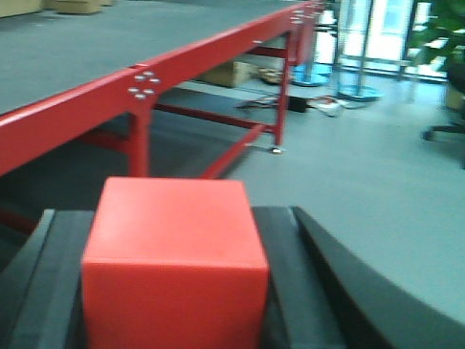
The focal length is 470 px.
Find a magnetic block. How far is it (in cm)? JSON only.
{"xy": [176, 265], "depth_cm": 8.5}
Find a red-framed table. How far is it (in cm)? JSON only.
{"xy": [5, 80], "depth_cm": 105.6}
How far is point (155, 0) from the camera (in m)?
2.359
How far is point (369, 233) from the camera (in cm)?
183.0
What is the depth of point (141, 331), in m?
0.090
